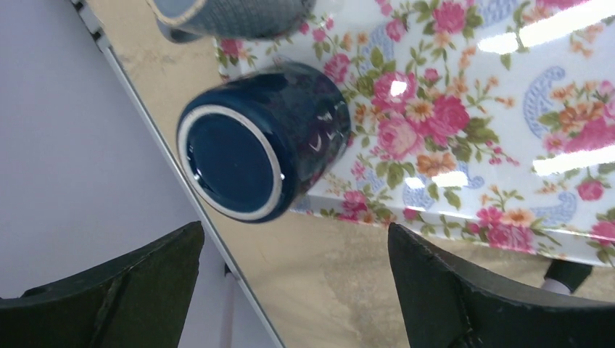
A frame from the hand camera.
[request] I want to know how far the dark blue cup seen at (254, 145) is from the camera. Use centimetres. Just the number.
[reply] 16.0
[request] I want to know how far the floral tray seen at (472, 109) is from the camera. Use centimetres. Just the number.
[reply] 19.0
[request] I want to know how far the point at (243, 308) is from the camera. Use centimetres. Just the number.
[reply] 42.2
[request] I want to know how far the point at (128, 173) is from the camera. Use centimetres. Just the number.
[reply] 33.4
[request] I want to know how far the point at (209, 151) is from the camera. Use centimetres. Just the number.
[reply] 17.8
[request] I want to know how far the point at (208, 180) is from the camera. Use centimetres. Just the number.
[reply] 18.8
